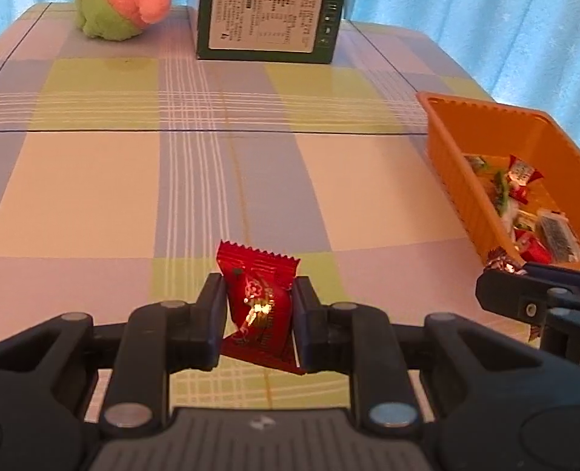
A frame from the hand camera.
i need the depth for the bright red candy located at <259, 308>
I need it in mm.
It's about 149 millimetres away.
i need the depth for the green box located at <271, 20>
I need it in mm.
It's about 574 millimetres away.
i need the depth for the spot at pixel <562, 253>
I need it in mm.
It's about 405 millimetres away.
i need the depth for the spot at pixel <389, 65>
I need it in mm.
It's about 690 millimetres away.
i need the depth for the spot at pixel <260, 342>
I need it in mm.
It's about 145 millimetres away.
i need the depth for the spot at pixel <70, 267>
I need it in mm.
It's about 323 millimetres away.
